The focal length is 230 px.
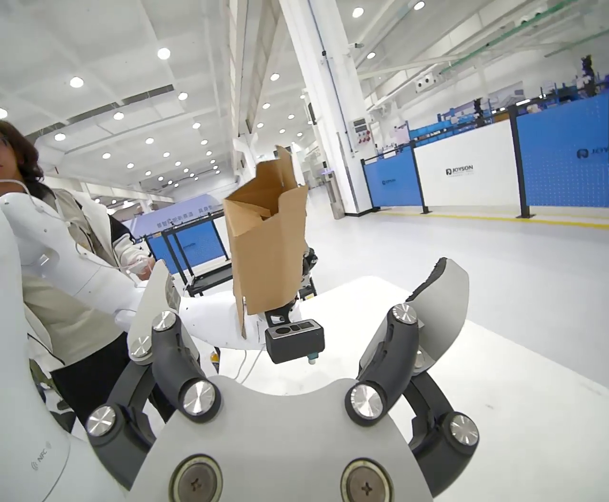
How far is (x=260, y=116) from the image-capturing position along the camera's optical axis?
18.396 feet

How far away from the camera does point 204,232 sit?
153.53 inches

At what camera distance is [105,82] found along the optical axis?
3712 millimetres

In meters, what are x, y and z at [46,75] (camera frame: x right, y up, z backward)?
(-3.580, 2.586, -3.099)

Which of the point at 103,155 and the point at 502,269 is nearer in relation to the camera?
the point at 502,269

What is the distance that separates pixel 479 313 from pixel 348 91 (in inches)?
148.29

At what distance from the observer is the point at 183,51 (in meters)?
3.73

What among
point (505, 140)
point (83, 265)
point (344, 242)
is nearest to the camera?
point (83, 265)

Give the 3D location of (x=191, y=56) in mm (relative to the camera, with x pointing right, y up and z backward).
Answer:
(-1697, 3377, -3886)

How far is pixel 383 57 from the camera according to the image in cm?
485.3

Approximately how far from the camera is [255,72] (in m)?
4.59

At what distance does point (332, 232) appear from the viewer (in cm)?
414.7

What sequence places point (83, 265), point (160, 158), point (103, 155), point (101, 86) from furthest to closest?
point (160, 158)
point (103, 155)
point (101, 86)
point (83, 265)

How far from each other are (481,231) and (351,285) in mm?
2325

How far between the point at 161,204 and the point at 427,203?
5.83 m

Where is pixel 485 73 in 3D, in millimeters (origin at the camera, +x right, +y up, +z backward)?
(3610, 3165, -3697)

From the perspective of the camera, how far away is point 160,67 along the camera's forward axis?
12.732 feet

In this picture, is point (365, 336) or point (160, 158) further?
point (160, 158)

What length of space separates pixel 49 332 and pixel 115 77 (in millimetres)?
4926

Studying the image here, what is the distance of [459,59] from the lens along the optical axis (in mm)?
4027

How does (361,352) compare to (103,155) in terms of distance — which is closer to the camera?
(361,352)

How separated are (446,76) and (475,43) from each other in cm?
69.8

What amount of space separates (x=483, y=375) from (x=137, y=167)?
7.02 meters
